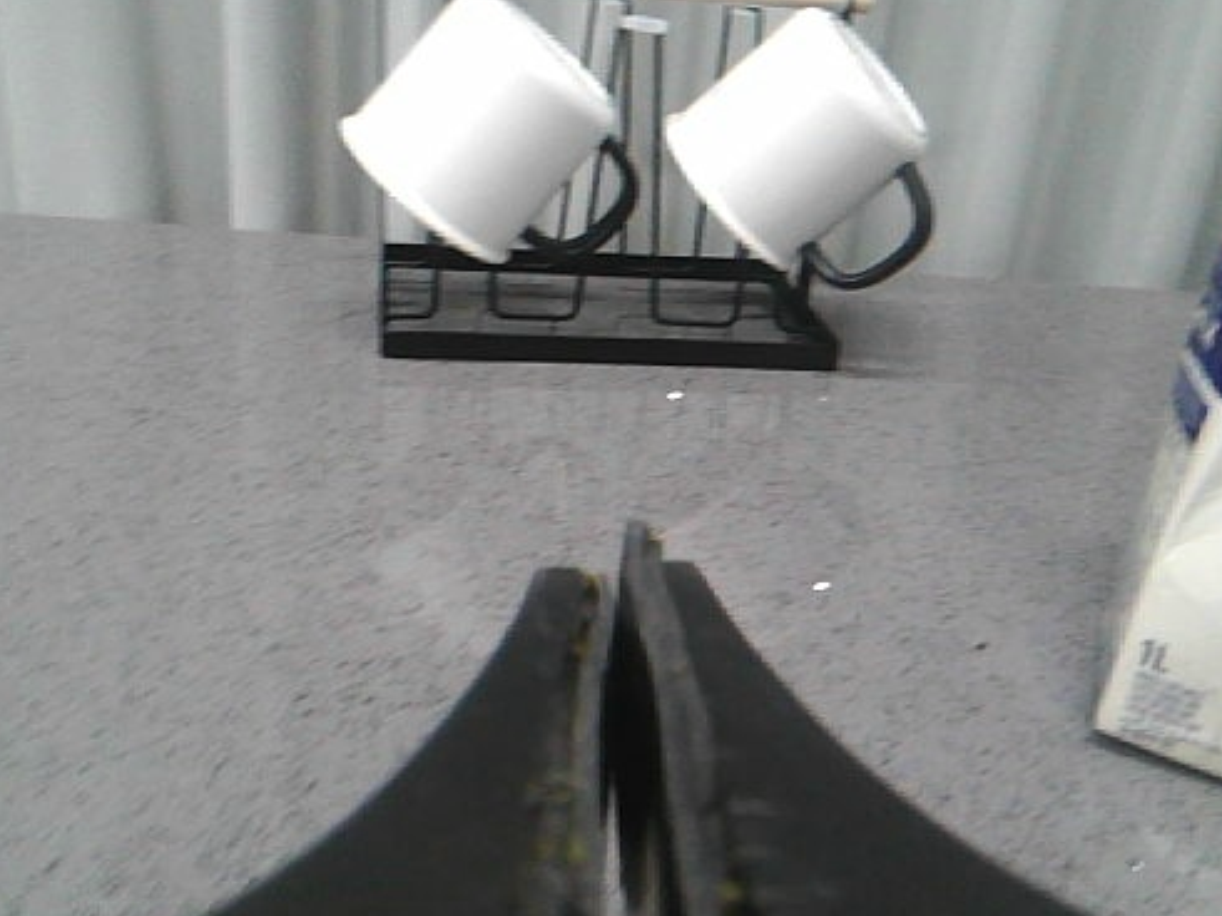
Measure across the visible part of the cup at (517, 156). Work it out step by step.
Actual span ~ 12.3 cm
Endpoints: (405, 56), (606, 236)
Apparent span = sqrt((606 - 405)**2 + (236 - 56)**2) = 270 px
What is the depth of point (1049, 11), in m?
0.724
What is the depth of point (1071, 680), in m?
0.388
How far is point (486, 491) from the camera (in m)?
0.468
